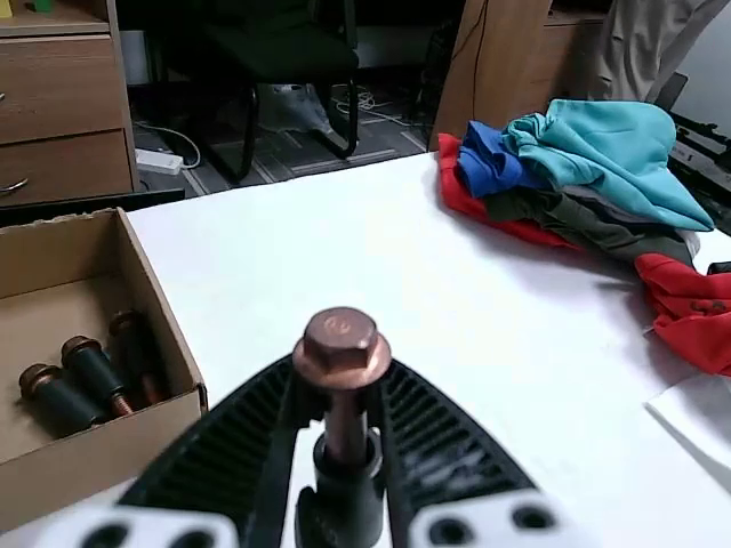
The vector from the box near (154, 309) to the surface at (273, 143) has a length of 211 cm.
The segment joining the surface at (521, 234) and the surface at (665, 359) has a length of 15 cm.
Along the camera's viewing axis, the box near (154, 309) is 29 cm out.
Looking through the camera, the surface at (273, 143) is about 229 cm away.
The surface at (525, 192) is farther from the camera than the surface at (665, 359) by 7 cm.
